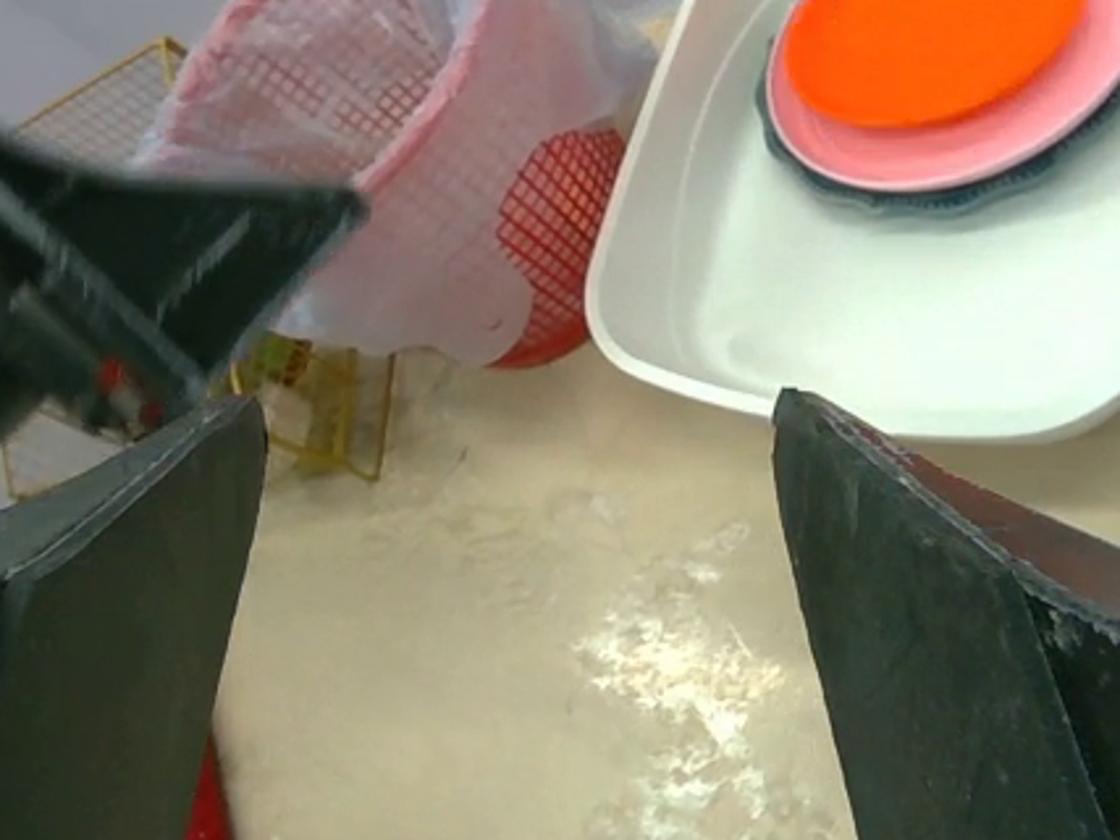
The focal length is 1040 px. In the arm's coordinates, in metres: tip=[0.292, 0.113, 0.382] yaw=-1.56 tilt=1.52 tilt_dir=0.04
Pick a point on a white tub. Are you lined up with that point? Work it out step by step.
White tub: pixel (1011, 321)
Spot straight below the gripper: (1096, 801)
Gap right in the image ≈ 0.027 m, after correcting for the viewing angle (in raw pixels, the point is left of the landing spot)
Gap up in the image ≈ 0.202 m
Image right, in the arm's axes = (cos(yaw), sin(yaw)) = (cos(-1.56), sin(-1.56)) = (0.011, -1.000)
Image up, in the arm's axes = (-sin(yaw), cos(yaw)) = (1.000, 0.011)
Move = gap right × image right + gap up × image up = 0.027 × (0.011, -1.000) + 0.202 × (1.000, 0.011) = (0.202, -0.025) m
Target = tip + move = (0.292, 0.113) + (0.202, -0.025) = (0.494, 0.088) m
Distance to move = √(0.202² + (-0.025)²) = 0.204 m
Lined up (within 0.02 m)? 0.204 ≥ 0.02, so no
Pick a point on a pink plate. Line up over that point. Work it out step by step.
Pink plate: pixel (953, 156)
Spot straight below the gripper: (1096, 801)
Gap right in the image ≈ 0.031 m, after correcting for the viewing angle (in raw pixels, the point is left of the landing spot)
Gap up in the image ≈ 0.279 m
Image right, in the arm's axes = (cos(yaw), sin(yaw)) = (cos(-1.56), sin(-1.56)) = (0.011, -1.000)
Image up, in the arm's axes = (-sin(yaw), cos(yaw)) = (1.000, 0.011)
Move = gap right × image right + gap up × image up = 0.031 × (0.011, -1.000) + 0.279 × (1.000, 0.011) = (0.279, -0.028) m
Target = tip + move = (0.292, 0.113) + (0.279, -0.028) = (0.571, 0.085) m
Distance to move = √(0.279² + (-0.028)²) = 0.280 m
Lined up before moving (within 0.02 m)? 0.280 ≥ 0.02, so no
